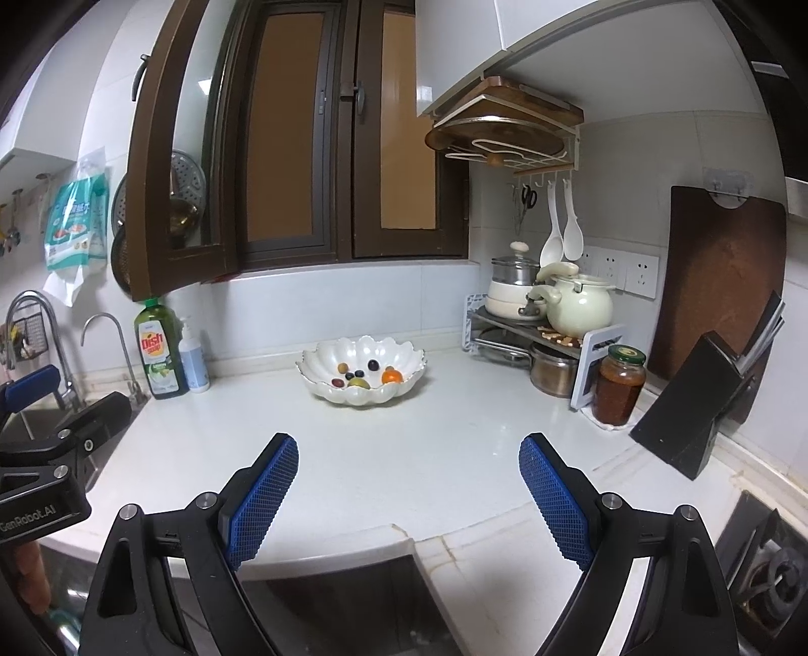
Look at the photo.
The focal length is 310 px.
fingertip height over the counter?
0.244 m
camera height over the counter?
0.322 m
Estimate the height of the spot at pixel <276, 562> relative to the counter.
0.000 m
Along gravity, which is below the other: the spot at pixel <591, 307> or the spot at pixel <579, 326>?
the spot at pixel <579, 326>
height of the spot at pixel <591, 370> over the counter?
0.095 m
